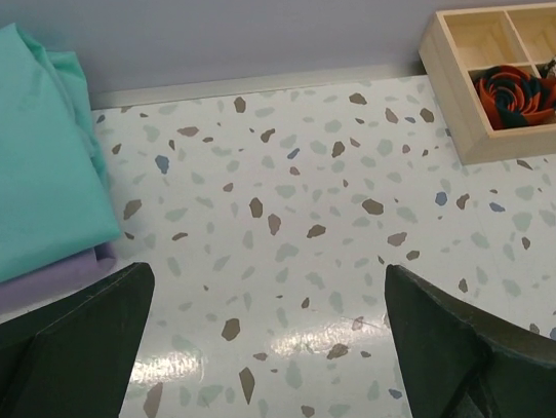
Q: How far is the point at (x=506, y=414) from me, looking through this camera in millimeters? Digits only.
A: 67
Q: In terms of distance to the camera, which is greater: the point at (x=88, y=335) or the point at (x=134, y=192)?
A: point at (x=134, y=192)
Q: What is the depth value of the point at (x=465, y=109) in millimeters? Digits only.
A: 388
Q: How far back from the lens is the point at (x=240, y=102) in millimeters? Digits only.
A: 426
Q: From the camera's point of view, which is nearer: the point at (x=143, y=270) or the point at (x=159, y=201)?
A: point at (x=143, y=270)
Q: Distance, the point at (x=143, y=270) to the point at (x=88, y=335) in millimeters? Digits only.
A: 41
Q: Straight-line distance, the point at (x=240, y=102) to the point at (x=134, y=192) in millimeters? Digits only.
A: 144
